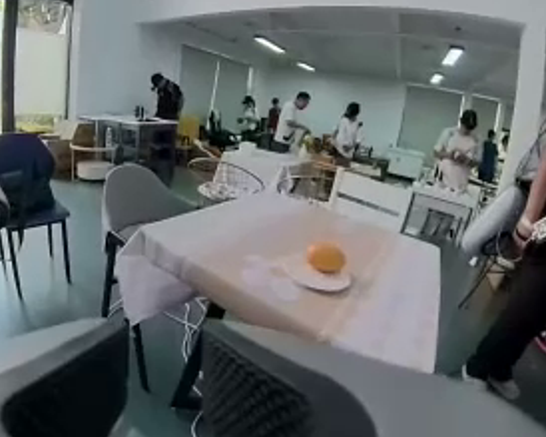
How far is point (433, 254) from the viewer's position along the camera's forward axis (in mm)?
992

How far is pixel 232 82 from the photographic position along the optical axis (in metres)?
6.288

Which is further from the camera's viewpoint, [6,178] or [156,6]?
[156,6]

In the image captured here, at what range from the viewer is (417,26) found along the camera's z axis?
3604mm

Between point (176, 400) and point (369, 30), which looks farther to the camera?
point (369, 30)

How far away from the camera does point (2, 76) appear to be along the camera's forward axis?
8.638ft

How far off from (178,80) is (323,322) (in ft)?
20.000

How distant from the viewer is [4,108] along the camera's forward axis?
9.205 feet

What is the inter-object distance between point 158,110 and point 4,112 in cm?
249.7

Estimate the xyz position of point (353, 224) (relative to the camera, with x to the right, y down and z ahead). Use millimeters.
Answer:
(287, 23, 1118)

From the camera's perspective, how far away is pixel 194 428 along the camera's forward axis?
100.5cm

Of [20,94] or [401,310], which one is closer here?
[401,310]

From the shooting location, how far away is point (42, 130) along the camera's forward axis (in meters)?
3.490

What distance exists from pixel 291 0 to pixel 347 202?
3.141m

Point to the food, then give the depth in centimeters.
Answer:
(325, 260), 71.8 centimeters

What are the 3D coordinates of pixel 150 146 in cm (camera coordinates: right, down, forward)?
(-168.0, -100.0, 387.6)

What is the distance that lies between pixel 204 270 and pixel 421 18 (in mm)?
4245

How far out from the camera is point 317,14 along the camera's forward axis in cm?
388.0
